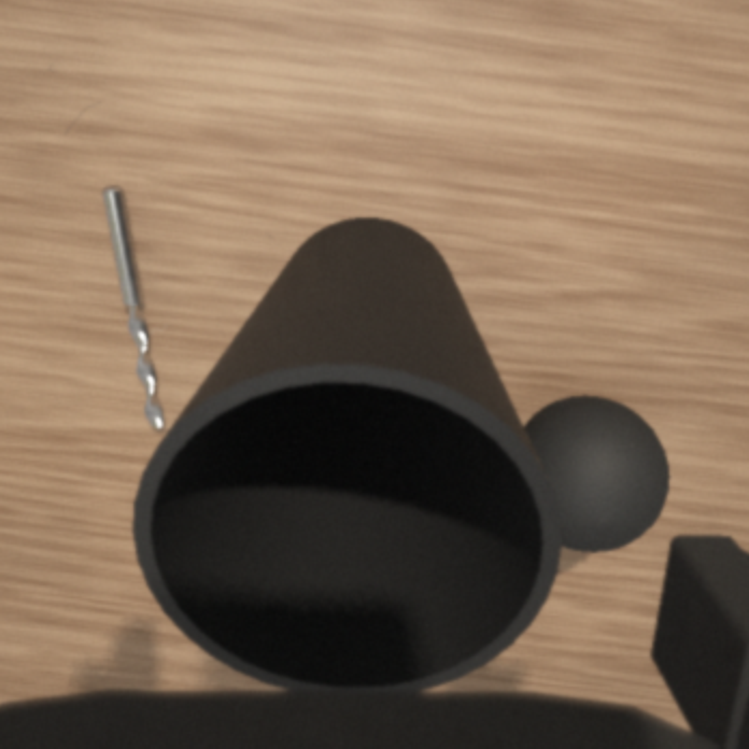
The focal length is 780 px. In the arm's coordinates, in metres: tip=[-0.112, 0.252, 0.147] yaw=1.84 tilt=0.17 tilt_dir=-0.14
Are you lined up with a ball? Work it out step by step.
Ball: pixel (601, 470)
Going straight down, the gripper lands at: (361, 283)
Error right in the picture ≈ 0.063 m
Error up in the picture ≈ -0.033 m
Picture right, in the arm's axes = (cos(yaw), sin(yaw)) = (cos(1.84), sin(1.84)) = (-0.266, 0.964)
Picture up, in the arm's axes = (-sin(yaw), cos(yaw)) = (-0.964, -0.266)
Move = error right × picture right + error up × picture up = 0.063 × (-0.266, 0.964) + (-0.033) × (-0.964, -0.266) = (0.015, 0.070) m
Target = tip + move = (-0.112, 0.252) + (0.015, 0.070) = (-0.097, 0.322) m
Distance to move = √(0.015² + 0.070²) = 0.072 m
Lined up (within 0.02 m)? 0.072 ≥ 0.02, so no
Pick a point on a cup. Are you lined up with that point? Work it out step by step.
Cup: pixel (351, 483)
Going straight down, the gripper lands at: (361, 283)
Error right in the picture ≈ 0.001 m
Error up in the picture ≈ -0.034 m
Picture right, in the arm's axes = (cos(yaw), sin(yaw)) = (cos(1.84), sin(1.84)) = (-0.266, 0.964)
Picture up, in the arm's axes = (-sin(yaw), cos(yaw)) = (-0.964, -0.266)
Move = error right × picture right + error up × picture up = 0.001 × (-0.266, 0.964) + (-0.034) × (-0.964, -0.266) = (0.033, 0.010) m
Target = tip + move = (-0.112, 0.252) + (0.033, 0.010) = (-0.079, 0.262) m
Distance to move = √(0.033² + 0.010²) = 0.034 m
Lined up (within 0.02 m)? 0.034 ≥ 0.02, so no
